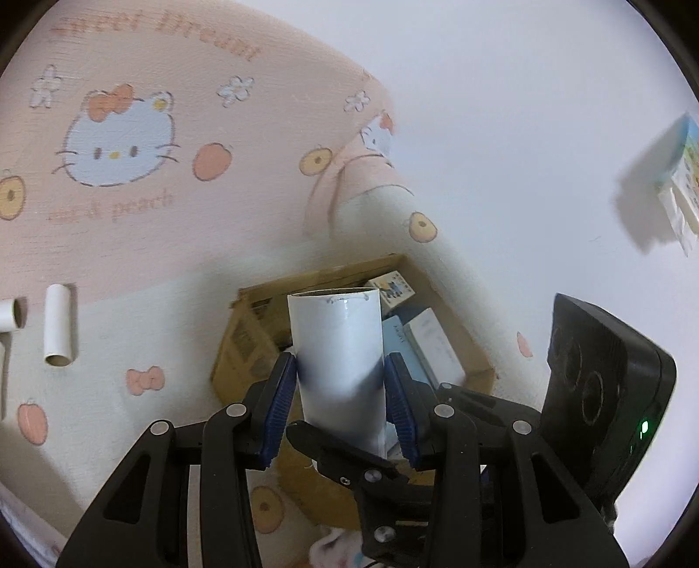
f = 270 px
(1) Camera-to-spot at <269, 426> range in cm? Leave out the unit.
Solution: 7.3
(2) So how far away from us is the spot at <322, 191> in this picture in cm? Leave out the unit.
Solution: 52.6
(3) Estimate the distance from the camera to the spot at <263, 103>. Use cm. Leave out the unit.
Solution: 35.6
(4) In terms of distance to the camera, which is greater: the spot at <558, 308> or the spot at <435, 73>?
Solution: spot at <435, 73>
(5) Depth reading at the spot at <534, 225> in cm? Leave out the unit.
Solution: 44.5
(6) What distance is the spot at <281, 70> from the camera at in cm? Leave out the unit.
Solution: 32.8
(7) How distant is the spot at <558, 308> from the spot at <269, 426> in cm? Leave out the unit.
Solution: 11.5
